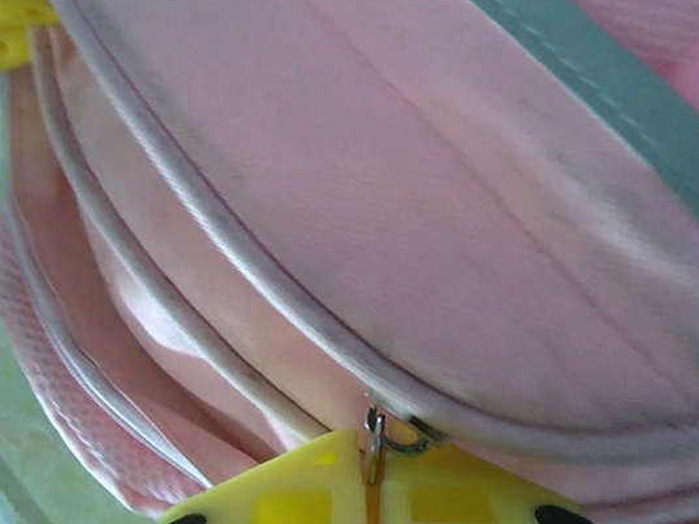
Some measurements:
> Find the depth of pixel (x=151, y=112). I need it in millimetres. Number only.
92
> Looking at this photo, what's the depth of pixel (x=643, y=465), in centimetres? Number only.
8.3
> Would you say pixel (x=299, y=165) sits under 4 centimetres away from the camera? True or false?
false
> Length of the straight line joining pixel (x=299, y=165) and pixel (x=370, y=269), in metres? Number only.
0.022
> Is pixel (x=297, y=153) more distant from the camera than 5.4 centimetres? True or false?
true
